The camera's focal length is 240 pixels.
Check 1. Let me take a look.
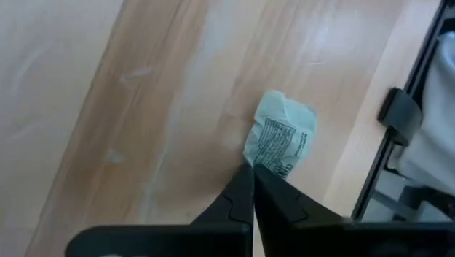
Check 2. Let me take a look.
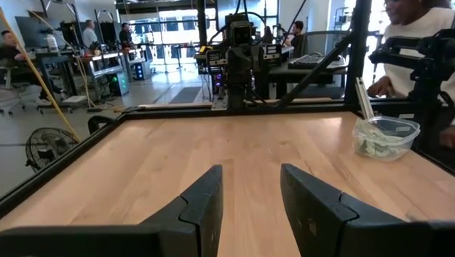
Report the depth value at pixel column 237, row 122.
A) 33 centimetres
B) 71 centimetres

B)

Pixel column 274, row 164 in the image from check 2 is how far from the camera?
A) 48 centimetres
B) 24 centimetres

A)

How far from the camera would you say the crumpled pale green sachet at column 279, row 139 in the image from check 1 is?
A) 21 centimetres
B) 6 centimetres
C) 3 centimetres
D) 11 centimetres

D)

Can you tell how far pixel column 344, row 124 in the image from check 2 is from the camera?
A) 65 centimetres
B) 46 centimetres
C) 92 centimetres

A)

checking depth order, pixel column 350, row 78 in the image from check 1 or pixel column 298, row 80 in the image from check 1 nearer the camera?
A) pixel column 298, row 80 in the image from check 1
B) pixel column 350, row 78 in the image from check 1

A)

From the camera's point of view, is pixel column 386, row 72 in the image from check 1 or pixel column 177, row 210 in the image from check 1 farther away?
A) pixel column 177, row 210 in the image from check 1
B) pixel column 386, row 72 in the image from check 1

B)

